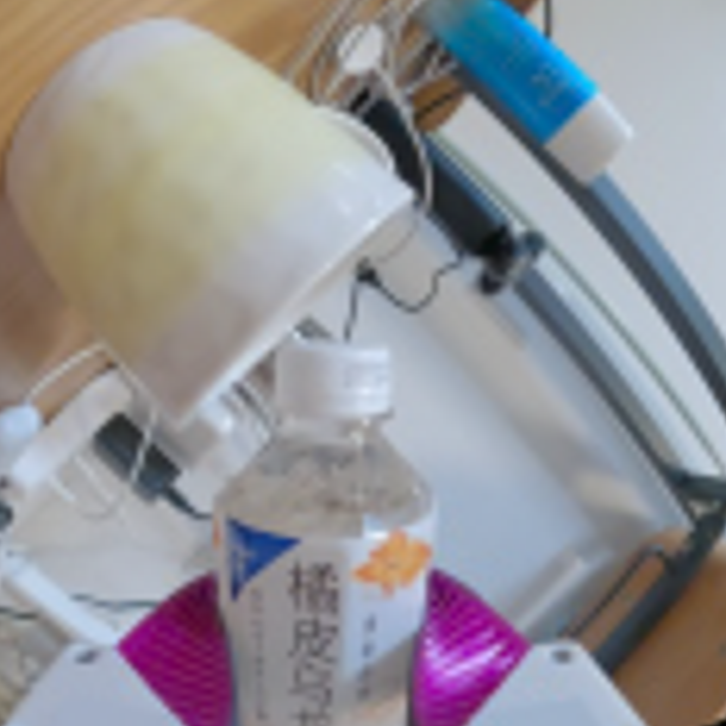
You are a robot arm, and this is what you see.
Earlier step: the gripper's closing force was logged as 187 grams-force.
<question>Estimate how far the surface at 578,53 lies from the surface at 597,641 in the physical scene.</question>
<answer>About 68.1 centimetres apart.</answer>
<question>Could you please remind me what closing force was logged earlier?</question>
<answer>187 grams-force</answer>
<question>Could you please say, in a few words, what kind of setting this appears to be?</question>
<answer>A cluttered indoor area with cables</answer>
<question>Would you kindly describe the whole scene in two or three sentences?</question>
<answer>A gripper with magenta ribbed pads is around a clear plastic bottle with a white cap and a label with Chinese characters. Behind it is a large white and pale yellow rounded object, along with tangled cables and a white surface with a dark frame. A blue tube with a white end is near the top right, and wood-toned surfaces show at the edges.</answer>
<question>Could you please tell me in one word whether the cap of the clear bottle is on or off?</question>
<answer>On</answer>
